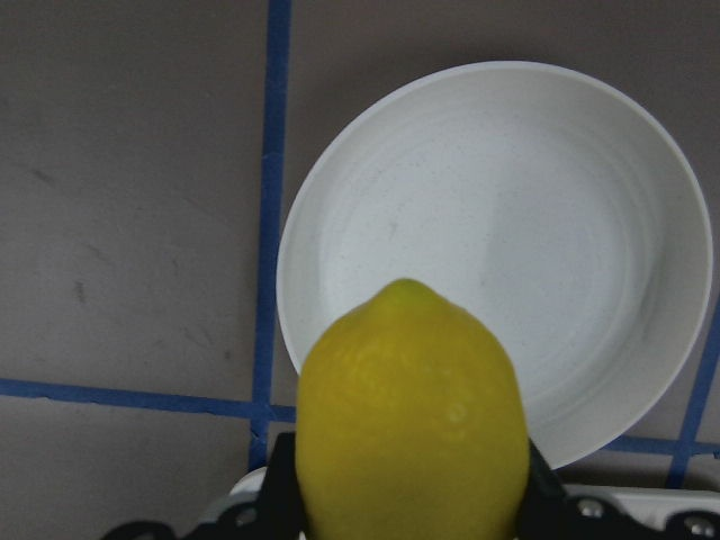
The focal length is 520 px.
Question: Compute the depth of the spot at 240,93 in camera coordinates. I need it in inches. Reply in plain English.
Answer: The range from the camera to the spot at 240,93 is 9 in.

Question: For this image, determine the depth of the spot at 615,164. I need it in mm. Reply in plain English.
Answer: Relative to the camera, the spot at 615,164 sits at a depth of 243 mm.

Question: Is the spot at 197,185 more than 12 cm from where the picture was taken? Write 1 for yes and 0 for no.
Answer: 1

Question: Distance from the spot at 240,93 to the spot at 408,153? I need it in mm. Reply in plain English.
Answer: The real-world distance between the spot at 408,153 and the spot at 240,93 is approximately 82 mm.

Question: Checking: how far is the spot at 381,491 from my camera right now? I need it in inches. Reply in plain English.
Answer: The depth of the spot at 381,491 is 5 in.

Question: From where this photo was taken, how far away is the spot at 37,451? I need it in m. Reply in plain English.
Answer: The estimated depth of the spot at 37,451 from the camera is 0.29 m.

